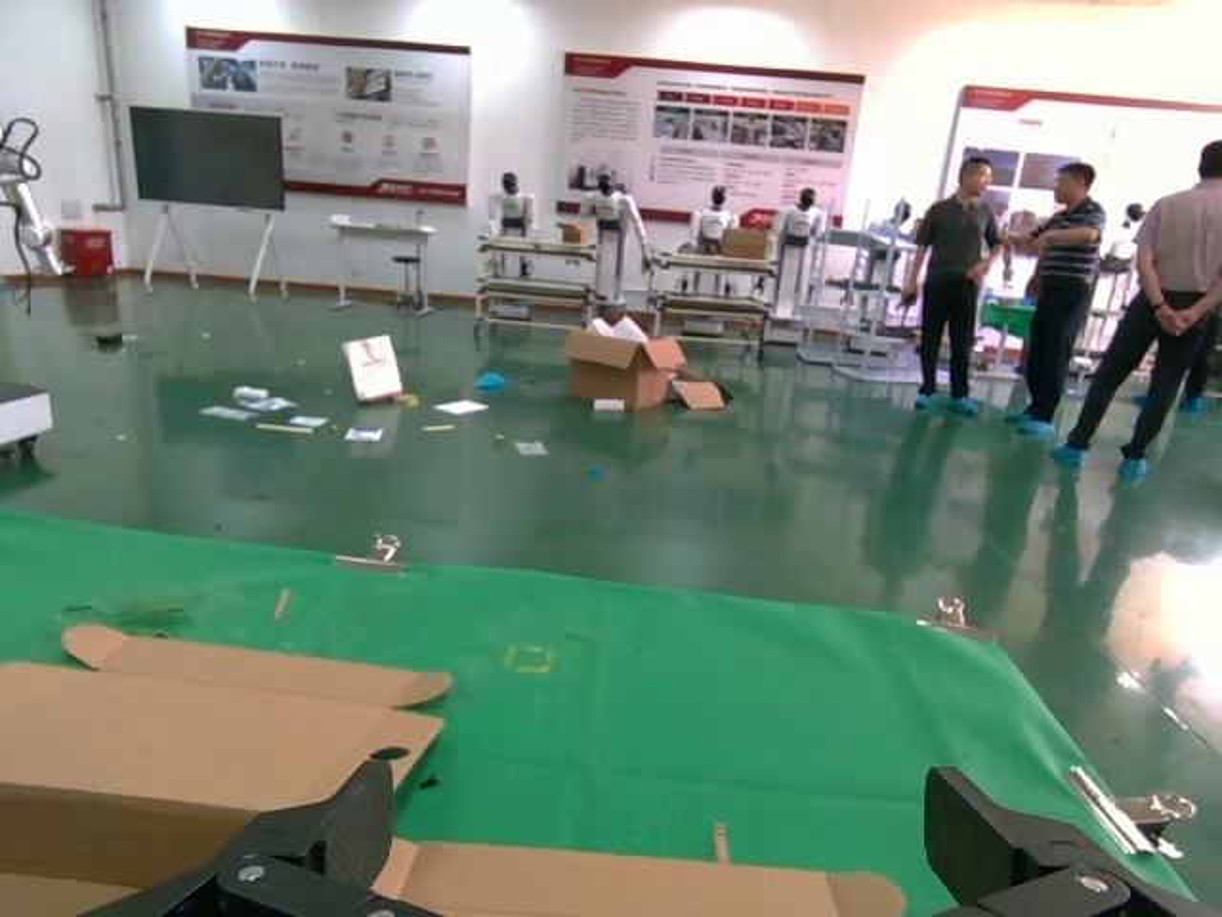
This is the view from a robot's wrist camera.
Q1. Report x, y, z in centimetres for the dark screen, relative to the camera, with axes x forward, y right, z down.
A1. (610.4, -337.8, -252.3)

